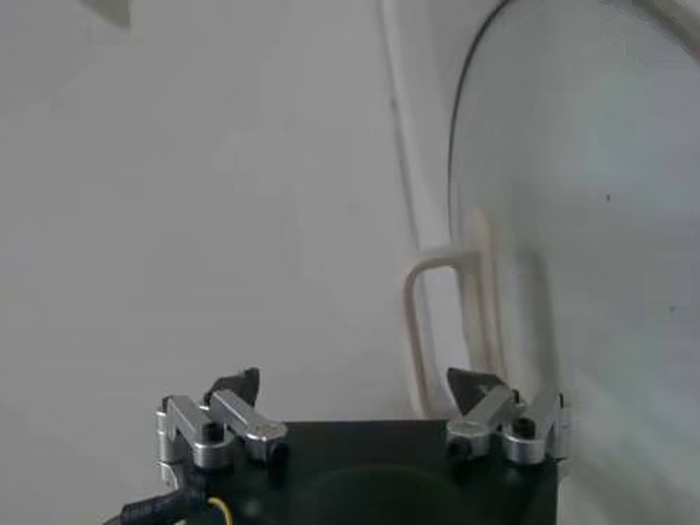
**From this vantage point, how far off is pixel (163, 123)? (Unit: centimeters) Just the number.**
51

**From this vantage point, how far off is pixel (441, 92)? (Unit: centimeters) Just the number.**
35

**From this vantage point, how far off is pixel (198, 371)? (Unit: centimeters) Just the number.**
55

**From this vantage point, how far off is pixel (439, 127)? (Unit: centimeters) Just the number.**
37

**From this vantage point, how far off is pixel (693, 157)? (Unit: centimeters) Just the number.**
13

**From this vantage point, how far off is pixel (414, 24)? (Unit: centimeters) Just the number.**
38

